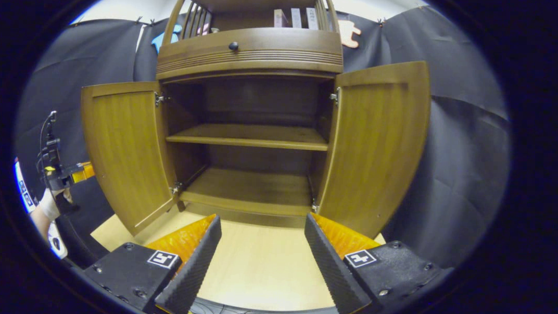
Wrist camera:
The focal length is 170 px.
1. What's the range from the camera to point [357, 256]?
Maybe 2.8 in.
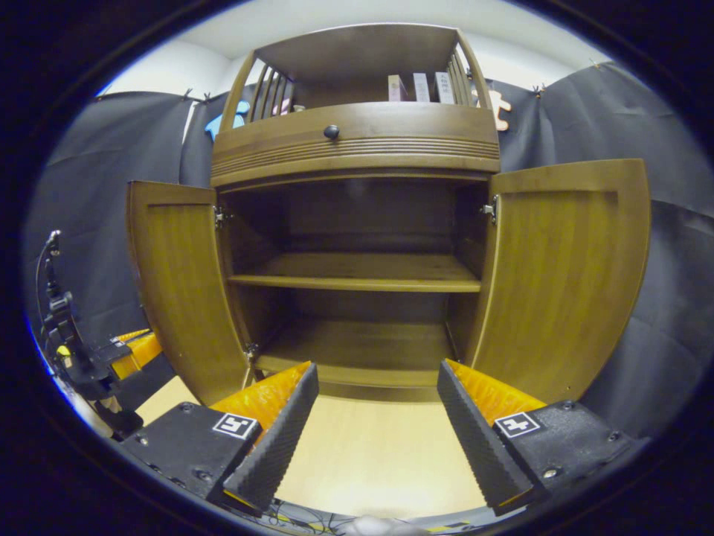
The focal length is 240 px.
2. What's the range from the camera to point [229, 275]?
Maybe 19.8 in.
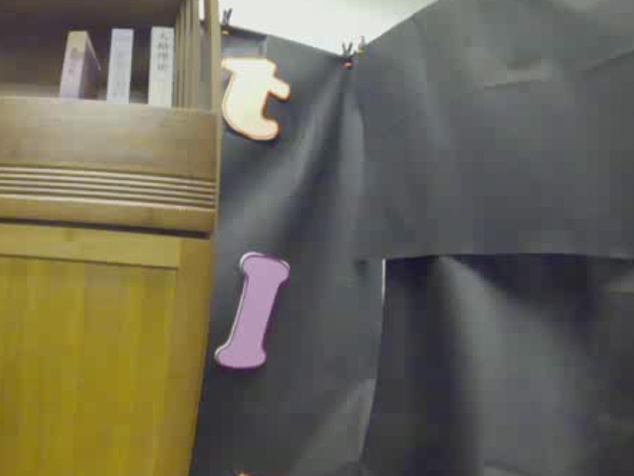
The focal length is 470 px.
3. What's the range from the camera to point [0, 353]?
Maybe 13.5 in.
